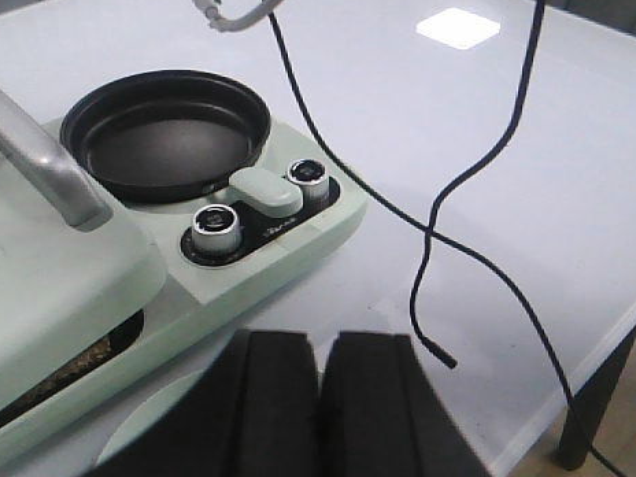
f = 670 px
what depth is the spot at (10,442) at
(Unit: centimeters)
37.5 cm

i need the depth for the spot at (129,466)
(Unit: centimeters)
7.5 cm

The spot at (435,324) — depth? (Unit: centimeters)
49.8 cm

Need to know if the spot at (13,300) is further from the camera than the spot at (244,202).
Nope

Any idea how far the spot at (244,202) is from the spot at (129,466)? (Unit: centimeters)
39.6 cm

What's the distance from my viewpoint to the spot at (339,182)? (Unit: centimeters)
52.3 cm

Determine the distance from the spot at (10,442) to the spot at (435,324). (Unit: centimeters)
28.8 cm

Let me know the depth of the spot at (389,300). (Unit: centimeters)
51.4 cm

